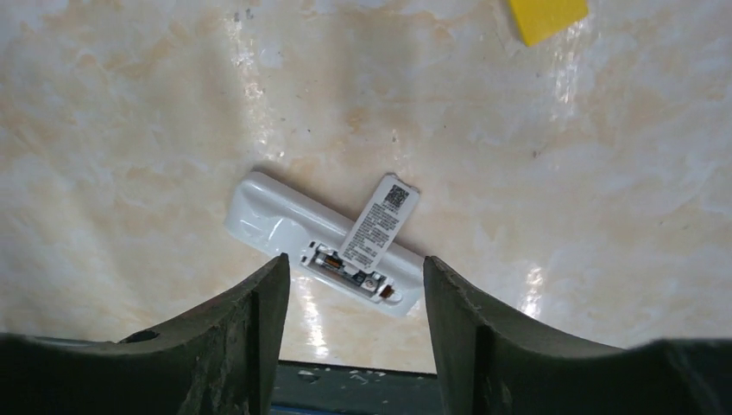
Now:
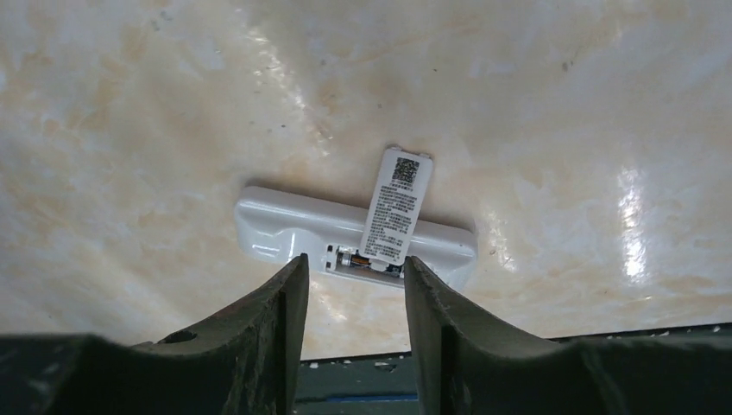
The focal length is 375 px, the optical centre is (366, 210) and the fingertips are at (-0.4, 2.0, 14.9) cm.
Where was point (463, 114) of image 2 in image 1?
[454, 166]
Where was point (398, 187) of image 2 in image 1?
[386, 208]
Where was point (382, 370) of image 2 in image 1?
[304, 380]
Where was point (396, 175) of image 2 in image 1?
[388, 198]
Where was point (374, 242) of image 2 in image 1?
[353, 248]
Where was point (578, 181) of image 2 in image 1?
[521, 243]
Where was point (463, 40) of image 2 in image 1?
[472, 112]
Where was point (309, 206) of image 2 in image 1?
[305, 202]
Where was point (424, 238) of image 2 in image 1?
[393, 256]
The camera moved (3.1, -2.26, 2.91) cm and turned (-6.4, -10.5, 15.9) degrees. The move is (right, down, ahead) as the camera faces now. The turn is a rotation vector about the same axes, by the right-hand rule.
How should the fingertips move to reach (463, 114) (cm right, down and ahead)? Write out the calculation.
Match in image 1: (454, 166)
Lens distortion: small
Corrected for the turn = (454, 166) rotated by (6.4, 10.5, -15.9) degrees = (510, 85)
Disparity in x = 510 - 463 = 47 px
Pixels from centre = 510 - 366 = 144 px
Depth = (focal length * move right - pixels from centre * move ahead) / disparity = (375 * 3.1 - 144 * 2.91) / 47 = (1162.5 - 419.04) / 47 = 743.46 / 47 = 15.8 cm
Right of the camera = (x - centre x) * depth / focal length = (463 - 366) * 15.8 / 375 = 4.1 cm
Down from the camera = (y - centre y) * depth / focal length = (114 - 210) * 15.8 / 375 = -4.0 cm
From the fingertips = (right, down, depth) - fingertips = (4.1, -4.0, 15.8) - (-0.4, 2.0, 14.9) = (4.5, -6.0, 0.9) cm
Would the fingertips close on that exact spot? no
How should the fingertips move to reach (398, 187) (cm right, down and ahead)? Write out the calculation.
Match in image 1: (386, 208)
Lens distortion: small
Corrected for the turn = (386, 208) rotated by (6.4, 10.5, -15.9) degrees = (449, 150)
Disparity in x = 449 - 398 = 51 px
Pixels from centre = 449 - 366 = 83 px
Depth = (focal length * move right - pixels from centre * move ahead) / disparity = (375 * 3.1 - 83 * 2.91) / 51 = (1162.5 - 241.53) / 51 = 920.97 / 51 = 18.1 cm
Right of the camera = (x - centre x) * depth / focal length = (398 - 366) * 18.1 / 375 = 1.5 cm
Down from the camera = (y - centre y) * depth / focal length = (187 - 210) * 18.1 / 375 = -1.1 cm
From the fingertips = (right, down, depth) - fingertips = (1.5, -1.1, 18.1) - (-0.4, 2.0, 14.9) = (1.9, -3.1, 3.2) cm
Would the fingertips close on that exact spot? no
